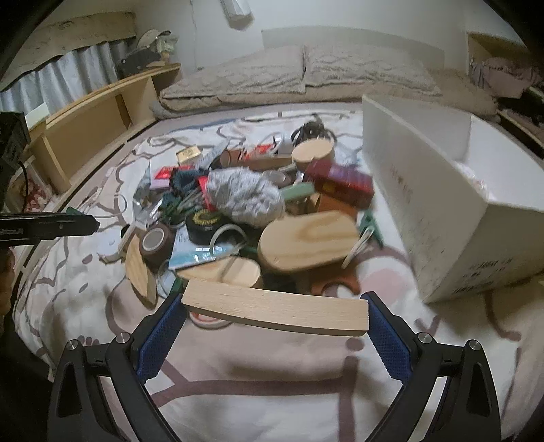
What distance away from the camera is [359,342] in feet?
0.427

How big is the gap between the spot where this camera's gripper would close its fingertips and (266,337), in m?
0.047

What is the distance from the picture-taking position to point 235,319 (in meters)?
0.094

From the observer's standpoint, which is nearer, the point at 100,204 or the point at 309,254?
the point at 309,254

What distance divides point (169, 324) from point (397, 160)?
237 mm

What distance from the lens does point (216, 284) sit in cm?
10.3

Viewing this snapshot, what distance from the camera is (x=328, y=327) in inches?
3.41

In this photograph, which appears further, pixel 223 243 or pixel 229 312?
pixel 223 243

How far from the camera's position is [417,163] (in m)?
0.143

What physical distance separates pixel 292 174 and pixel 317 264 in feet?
0.465

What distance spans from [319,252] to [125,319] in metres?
0.204

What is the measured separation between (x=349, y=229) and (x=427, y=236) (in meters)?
0.071

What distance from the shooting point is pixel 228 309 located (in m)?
0.094

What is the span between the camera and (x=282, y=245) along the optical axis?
15.9 centimetres

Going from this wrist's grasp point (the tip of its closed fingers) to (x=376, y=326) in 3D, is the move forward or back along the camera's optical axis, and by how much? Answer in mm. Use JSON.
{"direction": "back", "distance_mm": 47}

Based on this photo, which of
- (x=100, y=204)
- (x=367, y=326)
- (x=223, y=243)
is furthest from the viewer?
(x=100, y=204)

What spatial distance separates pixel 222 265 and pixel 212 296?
0.230ft

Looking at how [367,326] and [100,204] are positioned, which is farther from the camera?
[100,204]

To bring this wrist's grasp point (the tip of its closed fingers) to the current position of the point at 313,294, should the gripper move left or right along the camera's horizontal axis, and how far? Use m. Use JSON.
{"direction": "right", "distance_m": 0.032}

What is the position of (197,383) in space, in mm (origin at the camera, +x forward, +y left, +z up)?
(120, 57, -117)

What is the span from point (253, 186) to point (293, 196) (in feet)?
0.146

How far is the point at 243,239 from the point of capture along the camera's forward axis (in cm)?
18.2

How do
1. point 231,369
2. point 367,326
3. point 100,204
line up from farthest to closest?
point 100,204
point 231,369
point 367,326

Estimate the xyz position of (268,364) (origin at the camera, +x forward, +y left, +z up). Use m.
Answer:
(0.128, 0.003, -0.097)

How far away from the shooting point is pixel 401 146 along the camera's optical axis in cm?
16.7

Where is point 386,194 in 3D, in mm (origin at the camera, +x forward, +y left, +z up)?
(229, -141, 42)

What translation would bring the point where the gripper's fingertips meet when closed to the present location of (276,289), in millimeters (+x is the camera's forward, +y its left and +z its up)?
(35, -3, -12)
